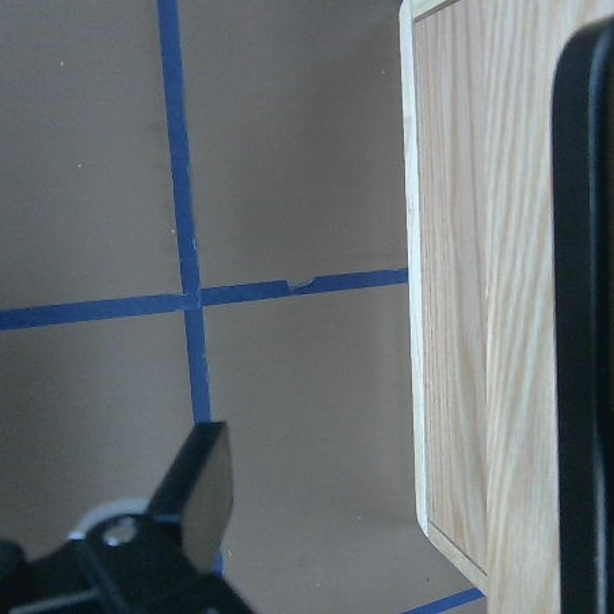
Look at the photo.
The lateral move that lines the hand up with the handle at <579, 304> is 3.4 cm right.
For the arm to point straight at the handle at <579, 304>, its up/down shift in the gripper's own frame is 3.8 cm up.
